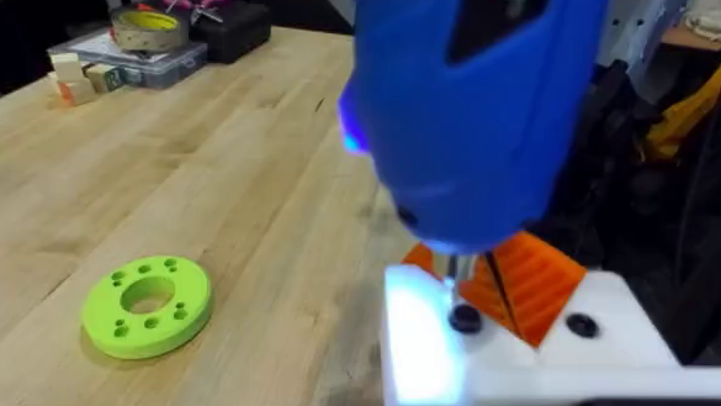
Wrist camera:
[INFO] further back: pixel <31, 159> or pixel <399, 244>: Pixel <31, 159>
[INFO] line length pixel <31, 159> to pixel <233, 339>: 35.9 centimetres
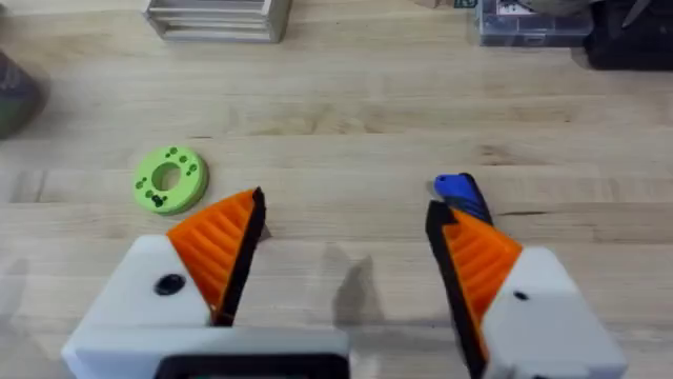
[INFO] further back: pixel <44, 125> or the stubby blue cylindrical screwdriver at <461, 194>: Pixel <44, 125>
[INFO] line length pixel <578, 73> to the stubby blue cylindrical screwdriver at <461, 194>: 23.9 centimetres
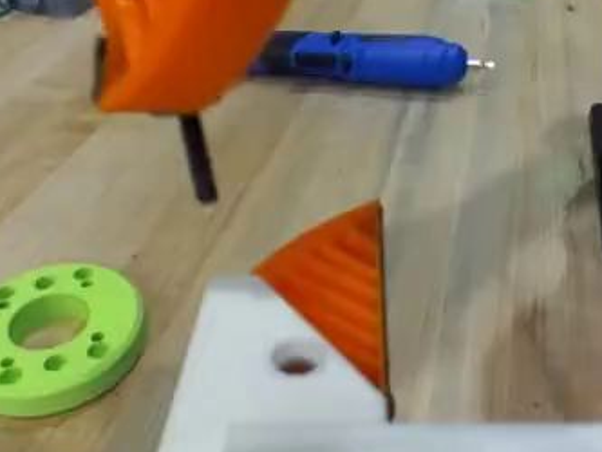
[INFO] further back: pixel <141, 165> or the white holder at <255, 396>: Pixel <141, 165>
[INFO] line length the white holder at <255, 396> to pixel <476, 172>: 39.3 centimetres
